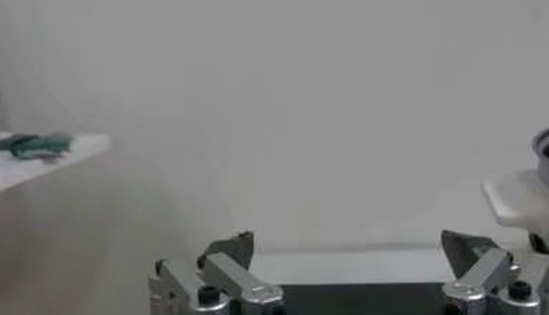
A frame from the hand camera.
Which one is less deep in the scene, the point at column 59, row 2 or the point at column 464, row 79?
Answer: point at column 464, row 79
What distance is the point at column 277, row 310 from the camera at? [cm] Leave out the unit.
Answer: 16.0
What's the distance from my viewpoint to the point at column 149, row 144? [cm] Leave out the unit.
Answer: 73.4
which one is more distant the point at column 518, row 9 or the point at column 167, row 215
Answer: point at column 167, row 215
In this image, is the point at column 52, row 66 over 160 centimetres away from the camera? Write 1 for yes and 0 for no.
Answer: 0
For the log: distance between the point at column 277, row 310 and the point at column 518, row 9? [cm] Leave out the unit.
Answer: 57.3
